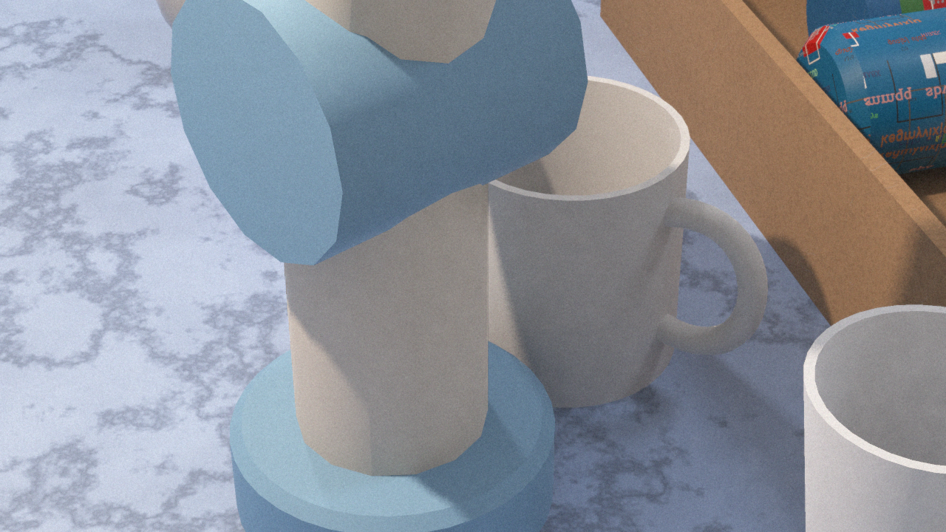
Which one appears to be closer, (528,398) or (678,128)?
(528,398)

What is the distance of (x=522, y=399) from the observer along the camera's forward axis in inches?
22.68

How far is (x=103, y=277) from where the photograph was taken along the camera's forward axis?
2.268 ft

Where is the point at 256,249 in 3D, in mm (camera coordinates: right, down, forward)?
(-85, -7, 706)

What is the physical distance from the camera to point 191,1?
477 millimetres

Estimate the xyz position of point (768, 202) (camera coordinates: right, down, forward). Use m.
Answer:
(0.115, -0.025, 0.702)

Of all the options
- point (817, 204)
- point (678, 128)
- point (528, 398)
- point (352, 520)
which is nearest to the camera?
point (352, 520)

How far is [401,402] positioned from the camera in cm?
53.1

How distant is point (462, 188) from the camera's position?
49.9 cm

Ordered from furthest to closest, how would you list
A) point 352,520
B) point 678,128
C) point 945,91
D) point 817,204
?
point 945,91
point 817,204
point 678,128
point 352,520

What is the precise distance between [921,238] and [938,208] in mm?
145

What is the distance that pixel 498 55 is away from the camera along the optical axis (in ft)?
1.561

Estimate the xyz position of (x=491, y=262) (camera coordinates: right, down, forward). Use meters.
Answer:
(0.006, -0.001, 0.603)

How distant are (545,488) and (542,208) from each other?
0.293 ft

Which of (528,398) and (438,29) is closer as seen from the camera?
(438,29)

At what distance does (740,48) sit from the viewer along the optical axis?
0.702 m

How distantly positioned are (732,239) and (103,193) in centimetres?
28.1

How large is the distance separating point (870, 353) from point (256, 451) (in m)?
0.188

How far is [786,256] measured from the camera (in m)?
0.693

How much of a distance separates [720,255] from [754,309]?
0.350 ft

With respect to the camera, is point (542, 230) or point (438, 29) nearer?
point (438, 29)

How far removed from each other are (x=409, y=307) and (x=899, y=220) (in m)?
0.183

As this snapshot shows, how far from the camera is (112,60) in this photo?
0.830m
